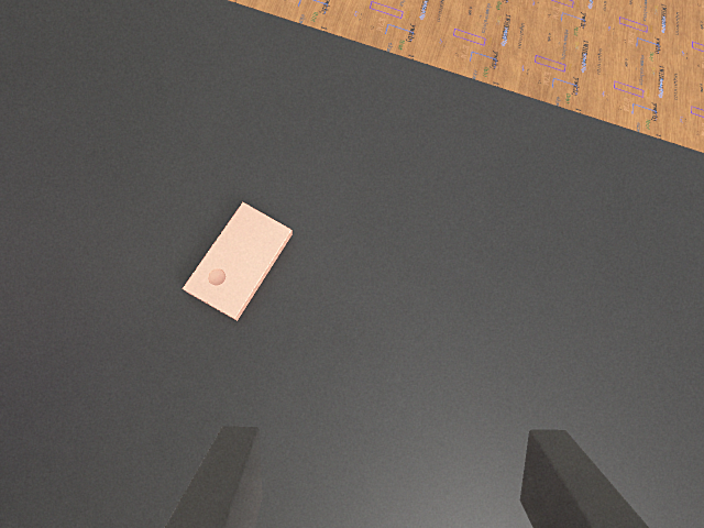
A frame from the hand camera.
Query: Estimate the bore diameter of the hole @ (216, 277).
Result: approximately 1.1 centimeters
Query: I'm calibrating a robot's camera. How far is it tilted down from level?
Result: approximately 73°
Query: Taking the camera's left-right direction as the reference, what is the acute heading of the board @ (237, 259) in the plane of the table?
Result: approximately 61°
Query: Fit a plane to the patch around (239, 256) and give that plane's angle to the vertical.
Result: approximately 90°
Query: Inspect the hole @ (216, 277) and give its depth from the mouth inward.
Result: approximately 0.3 centimeters
